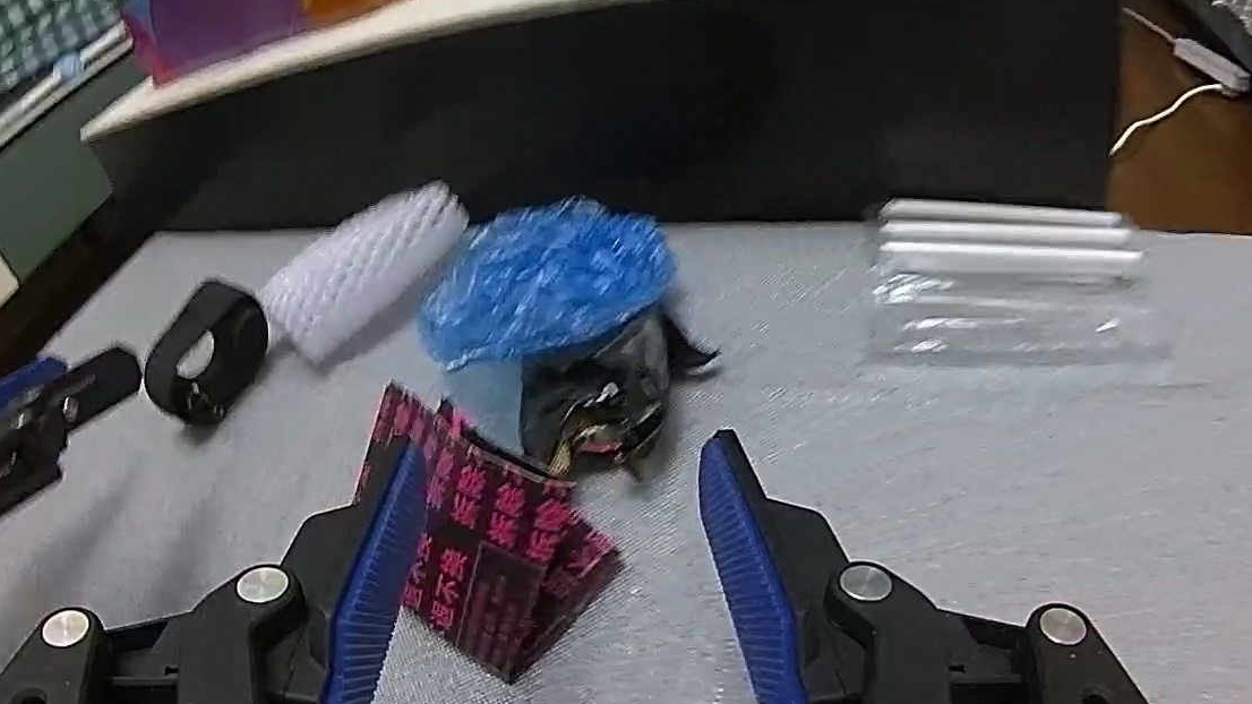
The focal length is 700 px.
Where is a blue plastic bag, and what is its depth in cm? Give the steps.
Position in the image: (545, 280)
Opposite edges: (422, 307), (668, 249)
Apparent size = sqrt((668 - 422)**2 + (307 - 249)**2) = 253 px
Real size ~ 8.3 cm
Distance = focal length * real size / apparent size = 700 * 8.3 / 253 = 23.0 cm
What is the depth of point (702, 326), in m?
0.225
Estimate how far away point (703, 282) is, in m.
0.240
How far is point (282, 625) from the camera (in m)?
0.069
